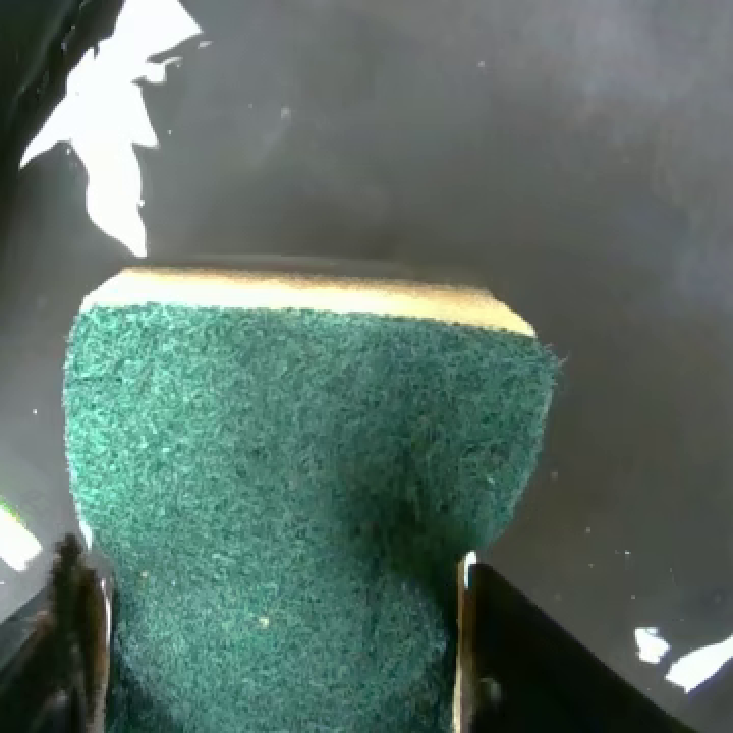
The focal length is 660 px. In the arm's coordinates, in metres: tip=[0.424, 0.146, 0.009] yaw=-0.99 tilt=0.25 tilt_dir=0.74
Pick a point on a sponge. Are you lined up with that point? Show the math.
Sponge: at (306, 414)
Going straight down, the gripper lands at: (276, 601)
Offset right in the image ~ 0.004 m
Offset up in the image ~ 0.032 m
Image right, in the arm's axes = (cos(yaw), sin(yaw)) = (cos(-0.99), sin(-0.99)) = (0.549, -0.836)
Image up, in the arm's axes = (-sin(yaw), cos(yaw)) = (0.836, 0.549)
Move = offset right * image right + offset up * image up = 0.004 * (0.549, -0.836) + 0.032 * (0.836, 0.549) = (0.029, 0.014) m
Target = tip + move = (0.424, 0.146) + (0.029, 0.014) = (0.453, 0.160) m
Length of the move = sqrt(0.029**2 + 0.014**2) = 0.032 m
Lined up (within 0.02 m)? 0.032 >= 0.02, so no
